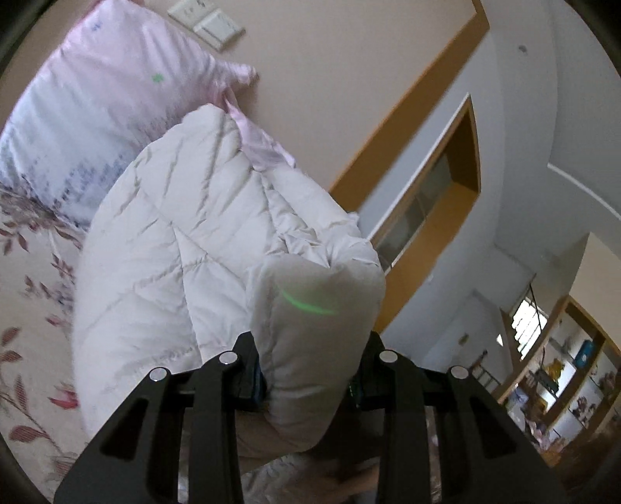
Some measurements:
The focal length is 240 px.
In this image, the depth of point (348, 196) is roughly 31.1 inches.
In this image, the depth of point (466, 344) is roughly 125.2 inches.
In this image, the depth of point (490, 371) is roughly 103.9 inches.
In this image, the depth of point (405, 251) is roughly 81.6 inches.
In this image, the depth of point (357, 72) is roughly 20.1 inches.
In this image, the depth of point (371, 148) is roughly 27.9 inches.
